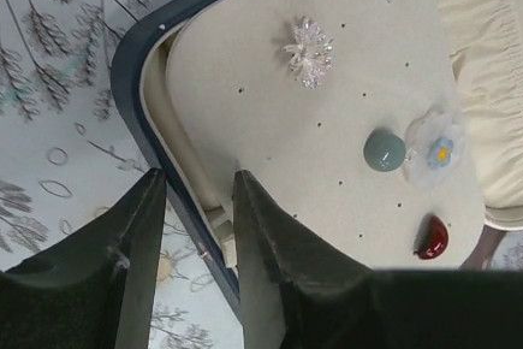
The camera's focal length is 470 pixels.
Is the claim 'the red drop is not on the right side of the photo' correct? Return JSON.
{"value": "no"}
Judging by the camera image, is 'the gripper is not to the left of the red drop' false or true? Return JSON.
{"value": "false"}
